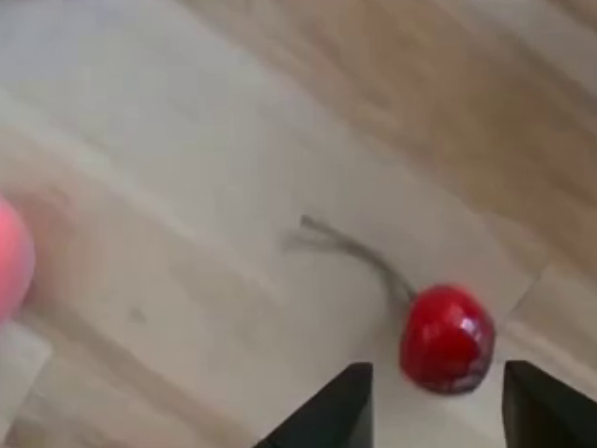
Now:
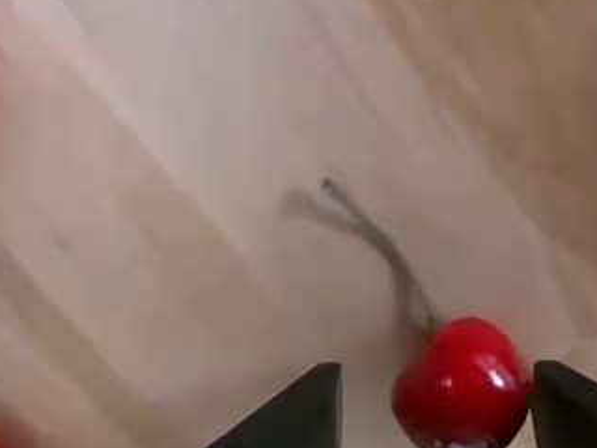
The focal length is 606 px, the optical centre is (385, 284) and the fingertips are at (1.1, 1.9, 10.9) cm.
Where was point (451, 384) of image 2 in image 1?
[433, 336]
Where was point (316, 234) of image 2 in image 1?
[311, 258]
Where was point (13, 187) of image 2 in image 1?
[98, 286]
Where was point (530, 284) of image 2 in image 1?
[477, 248]
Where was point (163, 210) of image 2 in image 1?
[202, 272]
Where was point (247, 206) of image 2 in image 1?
[257, 253]
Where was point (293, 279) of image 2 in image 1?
[304, 295]
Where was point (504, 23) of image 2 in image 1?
[398, 71]
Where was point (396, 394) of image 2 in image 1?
[400, 355]
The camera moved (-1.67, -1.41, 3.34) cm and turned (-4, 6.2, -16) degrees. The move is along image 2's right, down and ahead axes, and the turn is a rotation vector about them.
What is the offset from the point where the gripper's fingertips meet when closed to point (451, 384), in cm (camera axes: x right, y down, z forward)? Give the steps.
Same point in image 1: (433, 336)
Lens distortion: small
Corrected for the turn = (433, 336) rotated by (4, -6.2, 16) degrees = (358, 296)
Disparity in x = 358 - 451 = -93 px
Pixels from centre = 358 - 385 = -27 px
Depth = (focal length * move right - pixels from centre * move ahead) / disparity = (606 * (-1.67) - (-27) * 3.34) / (-93) = (-1012.02 - (-90.18)) / (-93) = -921.84 / (-93) = 9.9 cm
Right of the camera = (x - centre x) * depth / focal length = (451 - 385) * 9.9 / 606 = 1.1 cm
Down from the camera = (y - centre y) * depth / focal length = (384 - 284) * 9.9 / 606 = 1.6 cm
Offset = (right, down, depth) - fingertips = (1.1, 1.6, 9.9) - (1.1, 1.9, 10.9) = (0.0, -0.3, -1.0) cm
Between the fingers? yes
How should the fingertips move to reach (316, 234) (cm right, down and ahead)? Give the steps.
Same point in image 1: (311, 258)
Lens distortion: small
Corrected for the turn = (311, 258) rotated by (4, -6.2, 16) degrees = (260, 186)
Disparity in x = 260 - 316 = -56 px
Pixels from centre = 260 - 385 = -125 px
Depth = (focal length * move right - pixels from centre * move ahead) / disparity = (606 * (-1.67) - (-125) * 3.34) / (-56) = (-1012.02 - (-417.5)) / (-56) = -594.52 / (-56) = 10.6 cm
Right of the camera = (x - centre x) * depth / focal length = (316 - 385) * 10.6 / 606 = -1.2 cm
Down from the camera = (y - centre y) * depth / focal length = (234 - 284) * 10.6 / 606 = -0.9 cm
Offset = (right, down, depth) - fingertips = (-1.2, -0.9, 10.6) - (1.1, 1.9, 10.9) = (-2.3, -2.8, -0.3) cm
Between the fingers? no
